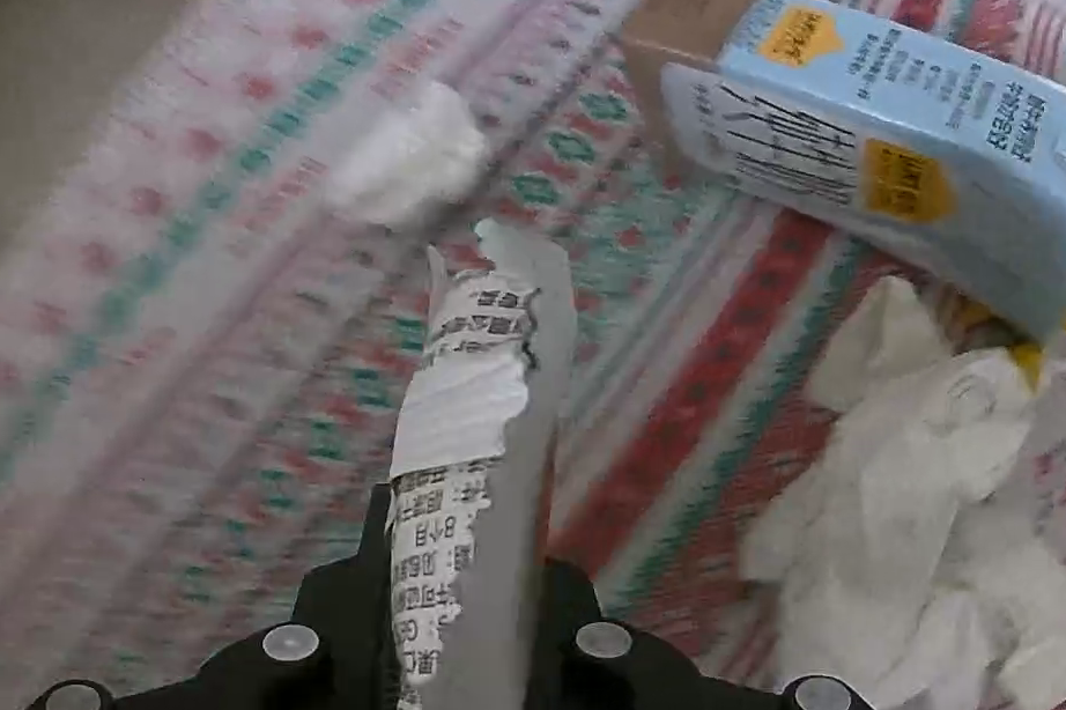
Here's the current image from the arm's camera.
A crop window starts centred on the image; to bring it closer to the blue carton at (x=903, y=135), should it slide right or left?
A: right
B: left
A
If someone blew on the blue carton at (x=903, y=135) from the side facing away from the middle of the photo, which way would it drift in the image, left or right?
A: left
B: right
A
